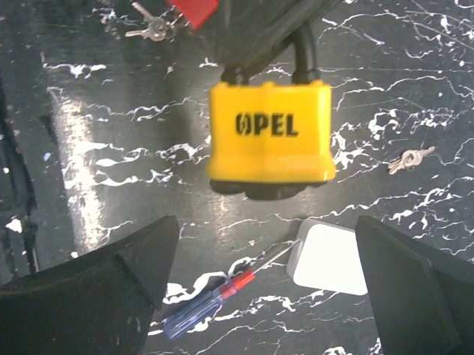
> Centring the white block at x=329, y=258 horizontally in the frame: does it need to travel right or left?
left
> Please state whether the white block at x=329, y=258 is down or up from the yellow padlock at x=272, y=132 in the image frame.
down
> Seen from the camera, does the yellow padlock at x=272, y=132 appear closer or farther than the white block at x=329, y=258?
closer
